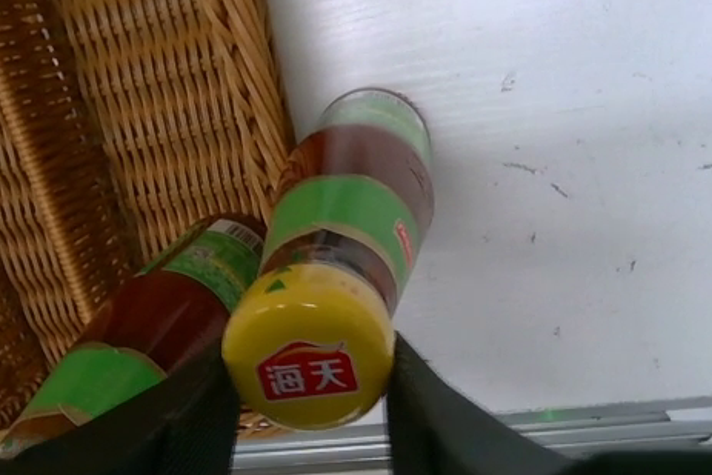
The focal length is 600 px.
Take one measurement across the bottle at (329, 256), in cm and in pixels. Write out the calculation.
Real size ≈ 3.6 cm
Opposite edges: (269, 234), (404, 284)
Size in pixels = √((404 - 269)² + (284 - 234)²) = 144 px
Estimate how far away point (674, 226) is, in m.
0.28
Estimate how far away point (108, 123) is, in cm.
28.7
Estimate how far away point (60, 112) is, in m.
0.27
